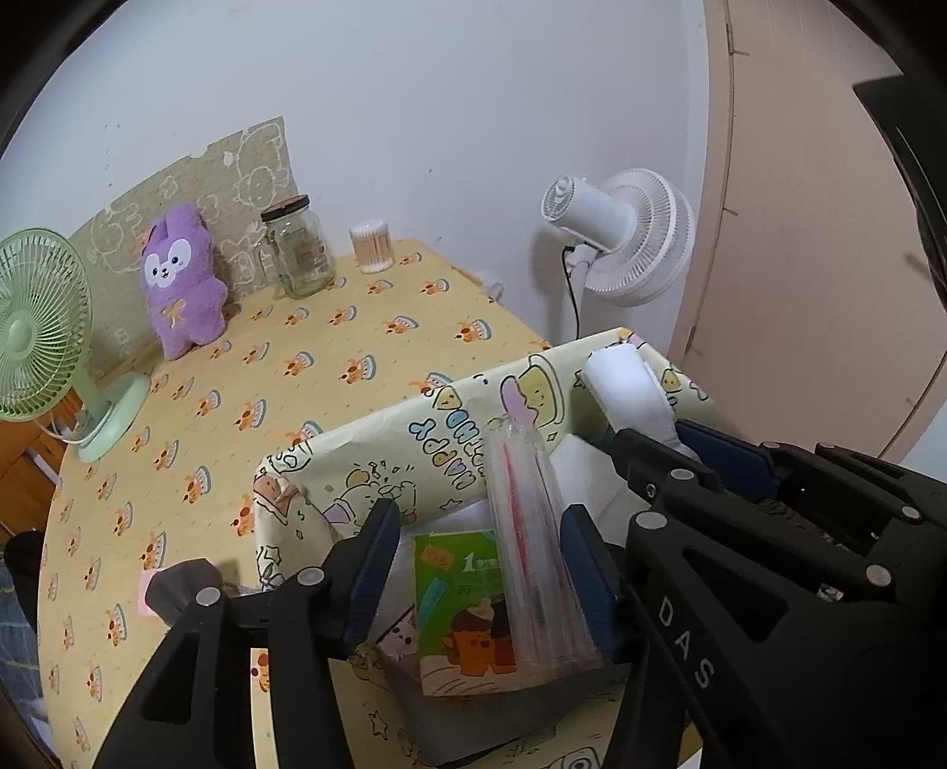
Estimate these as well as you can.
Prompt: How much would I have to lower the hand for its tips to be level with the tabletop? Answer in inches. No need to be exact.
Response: 3 in

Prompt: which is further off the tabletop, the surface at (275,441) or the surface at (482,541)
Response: the surface at (482,541)

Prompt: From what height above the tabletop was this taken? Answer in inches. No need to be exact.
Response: 8 in

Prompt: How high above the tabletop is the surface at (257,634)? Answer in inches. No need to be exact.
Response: 5 in

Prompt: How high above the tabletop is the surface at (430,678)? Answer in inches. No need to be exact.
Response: 2 in

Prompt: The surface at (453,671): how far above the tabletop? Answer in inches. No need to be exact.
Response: 2 in

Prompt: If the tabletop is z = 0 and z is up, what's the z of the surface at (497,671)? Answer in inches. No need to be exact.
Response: 2 in

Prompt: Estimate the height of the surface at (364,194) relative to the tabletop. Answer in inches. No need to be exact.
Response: 4 in

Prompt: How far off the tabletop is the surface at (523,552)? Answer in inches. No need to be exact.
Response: 3 in

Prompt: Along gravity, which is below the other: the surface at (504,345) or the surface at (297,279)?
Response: the surface at (504,345)

